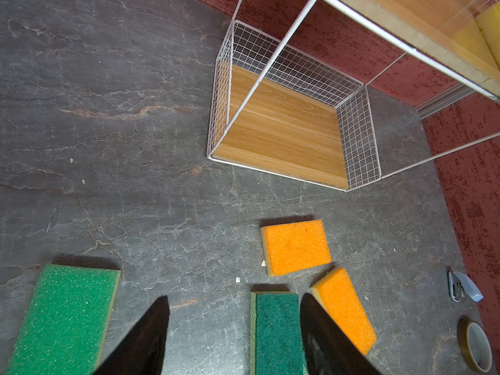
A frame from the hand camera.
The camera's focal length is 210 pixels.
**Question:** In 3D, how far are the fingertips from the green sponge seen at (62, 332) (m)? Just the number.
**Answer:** 0.209

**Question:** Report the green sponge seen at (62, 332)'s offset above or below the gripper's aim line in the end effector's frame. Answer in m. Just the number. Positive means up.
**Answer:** -0.118

